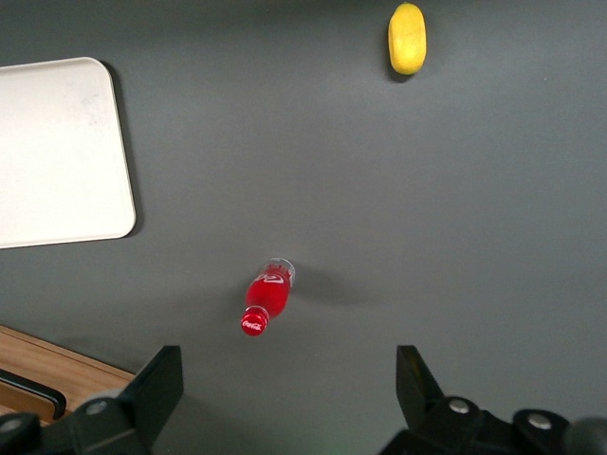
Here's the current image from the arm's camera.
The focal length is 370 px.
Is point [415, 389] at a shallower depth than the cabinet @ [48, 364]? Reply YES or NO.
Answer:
YES
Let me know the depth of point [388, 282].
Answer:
58.0 centimeters.
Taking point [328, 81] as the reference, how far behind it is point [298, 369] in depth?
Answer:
Point [298, 369] sits 8.2 centimeters further back.
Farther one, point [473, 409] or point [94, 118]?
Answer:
Looks like point [94, 118].
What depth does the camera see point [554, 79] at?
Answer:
Point [554, 79] sits about 51.8 centimeters away.
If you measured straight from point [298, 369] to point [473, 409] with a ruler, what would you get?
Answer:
Around 55.7 centimeters, point to point.
